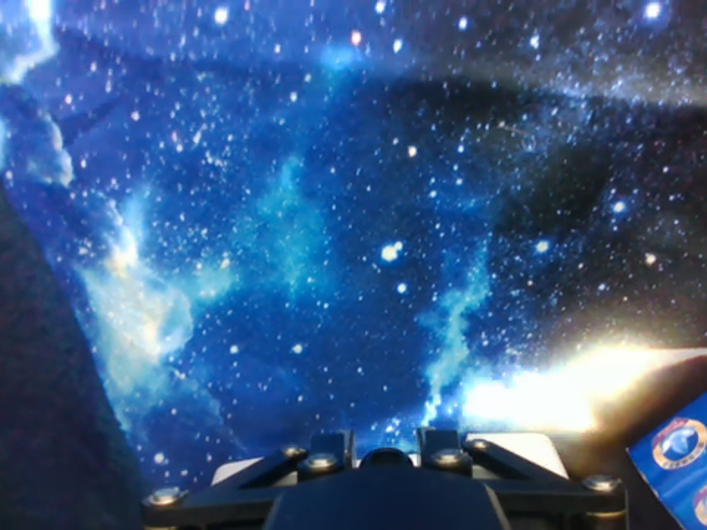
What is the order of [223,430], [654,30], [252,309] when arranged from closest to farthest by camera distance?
[654,30], [252,309], [223,430]

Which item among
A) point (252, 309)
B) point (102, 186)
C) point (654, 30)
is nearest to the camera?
point (654, 30)

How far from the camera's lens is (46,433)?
336 millimetres

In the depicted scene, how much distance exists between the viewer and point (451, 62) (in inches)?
10.84

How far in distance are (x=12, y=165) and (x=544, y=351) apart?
0.778 feet

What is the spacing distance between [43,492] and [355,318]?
0.563 ft

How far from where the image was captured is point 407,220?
0.300 m

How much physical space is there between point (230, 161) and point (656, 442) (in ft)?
0.761

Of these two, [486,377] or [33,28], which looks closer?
[33,28]

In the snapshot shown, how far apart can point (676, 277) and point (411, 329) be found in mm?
119

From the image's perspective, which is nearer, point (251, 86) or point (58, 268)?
point (251, 86)

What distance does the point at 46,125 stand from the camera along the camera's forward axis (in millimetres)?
286

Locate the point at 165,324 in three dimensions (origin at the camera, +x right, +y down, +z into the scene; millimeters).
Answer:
(-82, 26, 317)

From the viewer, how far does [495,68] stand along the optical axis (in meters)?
0.276

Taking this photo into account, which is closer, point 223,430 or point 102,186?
point 102,186

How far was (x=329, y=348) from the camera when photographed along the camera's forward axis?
322mm

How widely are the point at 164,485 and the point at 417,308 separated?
0.149 metres

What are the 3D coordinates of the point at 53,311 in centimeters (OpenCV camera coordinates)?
(-12.8, 2.0, 31.4)

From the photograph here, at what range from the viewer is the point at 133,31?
10.73 inches

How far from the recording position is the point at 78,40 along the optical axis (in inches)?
10.79

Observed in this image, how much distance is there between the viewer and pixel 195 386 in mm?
327

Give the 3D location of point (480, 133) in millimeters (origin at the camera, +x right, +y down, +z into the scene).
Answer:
(52, -54, 287)

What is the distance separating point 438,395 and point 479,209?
0.092 metres
